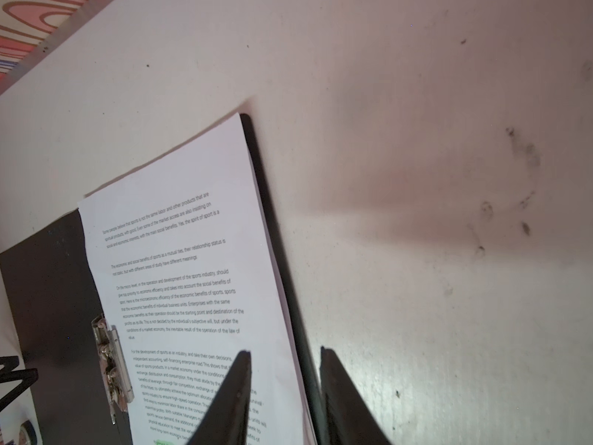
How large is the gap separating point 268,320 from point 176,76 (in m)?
0.17

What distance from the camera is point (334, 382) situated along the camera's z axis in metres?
0.07

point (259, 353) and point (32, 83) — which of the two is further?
point (32, 83)

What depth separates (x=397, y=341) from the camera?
132 mm

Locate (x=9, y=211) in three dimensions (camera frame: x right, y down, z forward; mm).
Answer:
(-403, -15, 325)

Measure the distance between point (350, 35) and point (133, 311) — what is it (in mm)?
260

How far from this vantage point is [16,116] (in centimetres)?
28.6

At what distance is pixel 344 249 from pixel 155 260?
16.0 centimetres

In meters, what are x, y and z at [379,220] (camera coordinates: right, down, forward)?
(0.041, -0.001, 0.129)

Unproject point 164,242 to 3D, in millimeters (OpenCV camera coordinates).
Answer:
(-108, 15, 197)

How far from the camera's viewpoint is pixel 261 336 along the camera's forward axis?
168mm

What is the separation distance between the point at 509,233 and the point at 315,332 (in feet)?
0.34

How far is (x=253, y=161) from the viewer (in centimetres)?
15.5

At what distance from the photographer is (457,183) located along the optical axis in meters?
0.11

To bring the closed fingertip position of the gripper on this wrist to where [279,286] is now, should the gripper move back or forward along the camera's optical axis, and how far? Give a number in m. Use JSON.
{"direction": "forward", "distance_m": 0.064}

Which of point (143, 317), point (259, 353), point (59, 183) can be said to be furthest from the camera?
point (59, 183)

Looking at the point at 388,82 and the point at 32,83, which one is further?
the point at 32,83

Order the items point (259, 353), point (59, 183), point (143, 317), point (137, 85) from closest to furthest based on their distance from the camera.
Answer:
point (259, 353) < point (137, 85) < point (143, 317) < point (59, 183)

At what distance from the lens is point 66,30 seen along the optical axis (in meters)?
0.25

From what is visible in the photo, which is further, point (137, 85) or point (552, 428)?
point (137, 85)

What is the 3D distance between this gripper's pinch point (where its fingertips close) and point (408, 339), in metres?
0.07

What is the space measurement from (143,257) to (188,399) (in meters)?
0.12

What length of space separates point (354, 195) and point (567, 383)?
11.0 centimetres

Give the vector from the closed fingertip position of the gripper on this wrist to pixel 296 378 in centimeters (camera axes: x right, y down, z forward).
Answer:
(0.6, 4.3, 6.5)

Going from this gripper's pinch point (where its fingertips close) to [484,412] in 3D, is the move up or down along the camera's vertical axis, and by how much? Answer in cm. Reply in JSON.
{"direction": "down", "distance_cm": 3.1}

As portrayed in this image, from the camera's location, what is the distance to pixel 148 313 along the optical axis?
8.45 inches

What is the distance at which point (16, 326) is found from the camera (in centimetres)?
35.8
